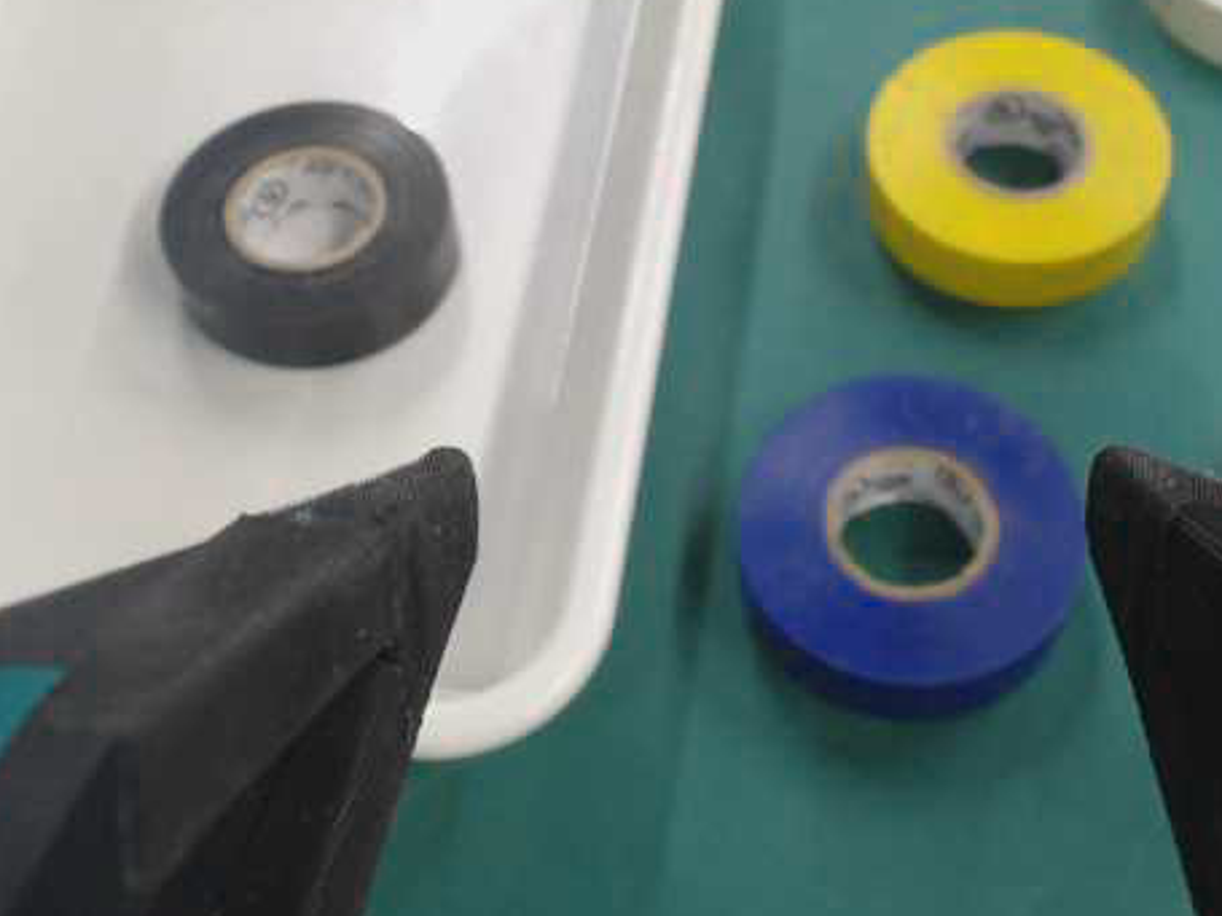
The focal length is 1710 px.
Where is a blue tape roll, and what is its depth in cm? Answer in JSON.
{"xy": [901, 651], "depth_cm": 34.6}
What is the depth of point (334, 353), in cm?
39.4
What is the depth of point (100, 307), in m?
0.407
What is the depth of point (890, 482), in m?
0.376
